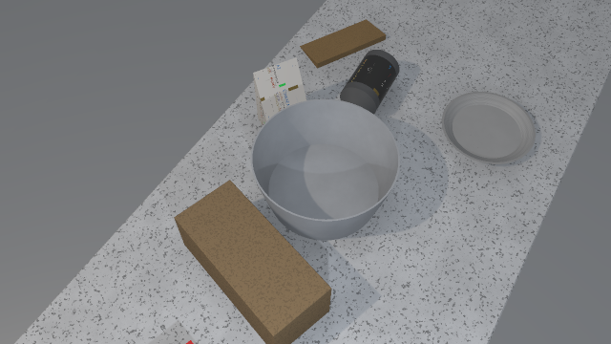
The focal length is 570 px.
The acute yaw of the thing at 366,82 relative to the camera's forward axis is 28 degrees.
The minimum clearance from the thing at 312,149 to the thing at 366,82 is 22 mm.
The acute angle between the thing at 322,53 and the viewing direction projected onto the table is 60 degrees.
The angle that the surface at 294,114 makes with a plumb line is 11 degrees.
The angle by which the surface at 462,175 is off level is 0 degrees.
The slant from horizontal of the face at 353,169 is 0 degrees.
